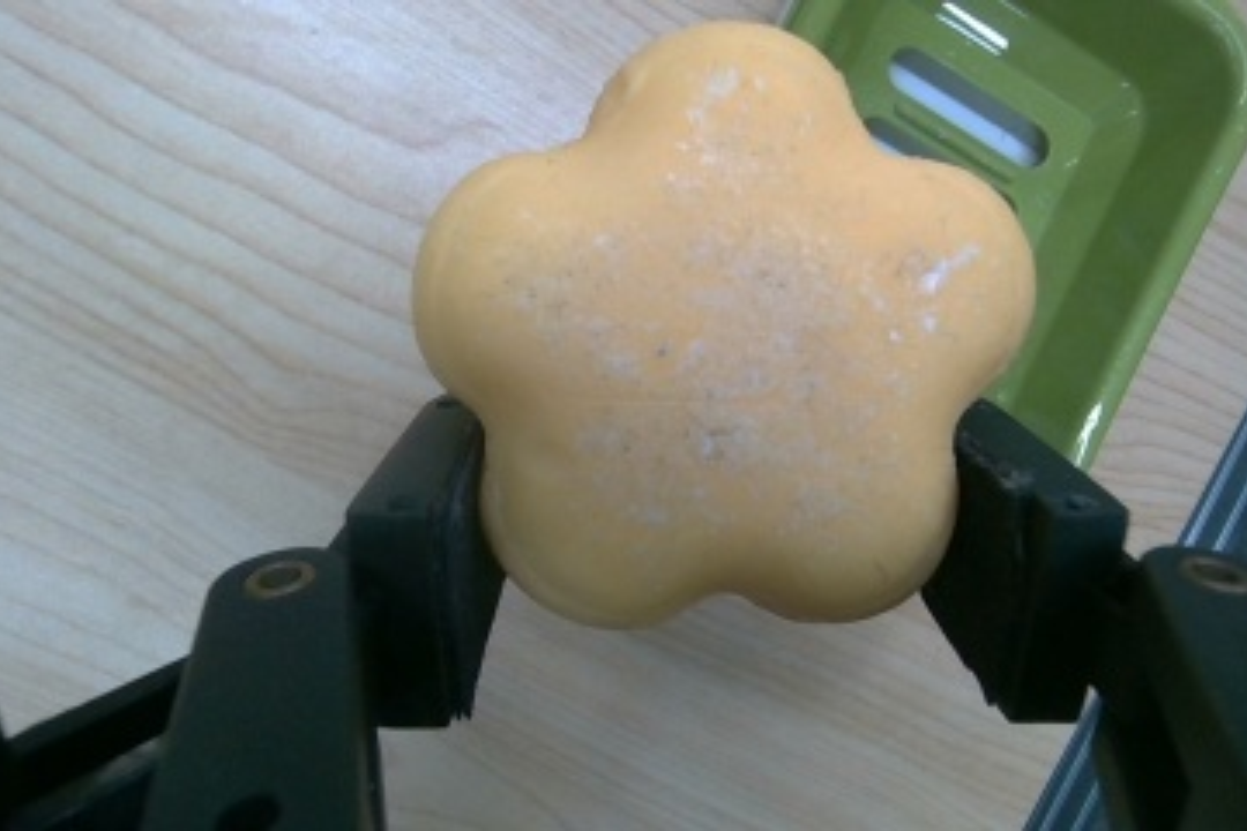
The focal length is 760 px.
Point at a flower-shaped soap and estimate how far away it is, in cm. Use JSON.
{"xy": [725, 292], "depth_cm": 7.1}
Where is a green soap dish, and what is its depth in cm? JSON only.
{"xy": [1085, 98], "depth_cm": 16.6}
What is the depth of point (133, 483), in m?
0.156
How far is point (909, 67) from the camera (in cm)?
16.4
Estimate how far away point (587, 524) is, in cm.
7.6
